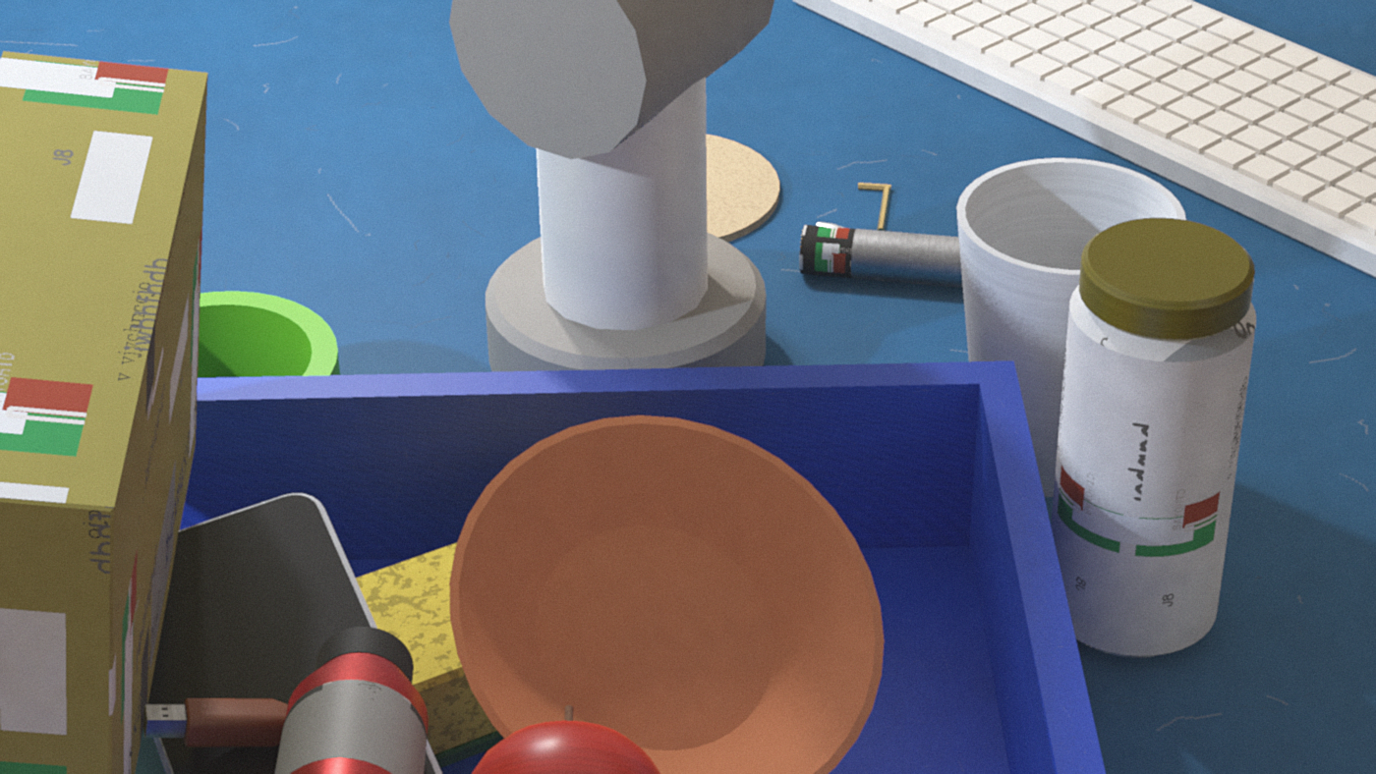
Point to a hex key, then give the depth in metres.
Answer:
(885,200), 1.144 metres

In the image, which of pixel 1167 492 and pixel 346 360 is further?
pixel 346 360

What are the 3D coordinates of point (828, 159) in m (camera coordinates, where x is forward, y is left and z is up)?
(1.181, -0.064, 0.104)

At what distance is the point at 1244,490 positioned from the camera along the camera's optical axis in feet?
3.184

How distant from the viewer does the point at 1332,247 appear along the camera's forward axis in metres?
1.101

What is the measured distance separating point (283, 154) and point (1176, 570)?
0.508 metres

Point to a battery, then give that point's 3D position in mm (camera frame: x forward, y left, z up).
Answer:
[881, 255], at (1081, -81, 55)

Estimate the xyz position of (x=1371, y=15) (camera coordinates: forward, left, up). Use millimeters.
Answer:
(1295, -343, 187)

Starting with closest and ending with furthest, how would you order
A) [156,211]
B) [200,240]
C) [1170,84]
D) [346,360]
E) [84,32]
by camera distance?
[156,211] < [200,240] < [346,360] < [1170,84] < [84,32]

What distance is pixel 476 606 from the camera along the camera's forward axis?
0.797 metres

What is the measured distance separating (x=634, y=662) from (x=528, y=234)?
1.159 ft

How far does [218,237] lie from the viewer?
113.1cm

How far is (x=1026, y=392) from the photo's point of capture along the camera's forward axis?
3.080 feet

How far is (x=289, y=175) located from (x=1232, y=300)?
51.2cm

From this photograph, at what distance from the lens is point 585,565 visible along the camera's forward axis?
2.721ft

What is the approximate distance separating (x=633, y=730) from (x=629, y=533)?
0.069m

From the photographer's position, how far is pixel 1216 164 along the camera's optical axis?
1.145m

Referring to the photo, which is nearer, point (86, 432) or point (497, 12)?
point (86, 432)

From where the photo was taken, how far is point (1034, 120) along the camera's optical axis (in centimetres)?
120.9
